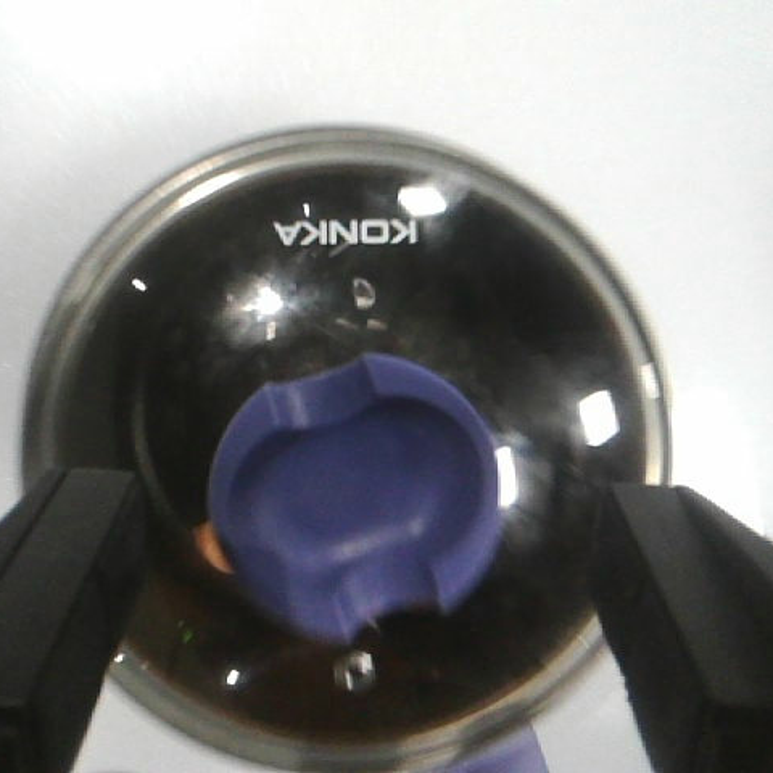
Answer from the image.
Q1. Can you estimate how wide the dark blue knob at pixel [355, 487] actually is? Measure in inches. Leave out the unit.
A1. 2.4

Q2. Say the depth of the dark blue knob at pixel [355, 487]. Measure in inches. Leave out the unit.
A2. 6.8

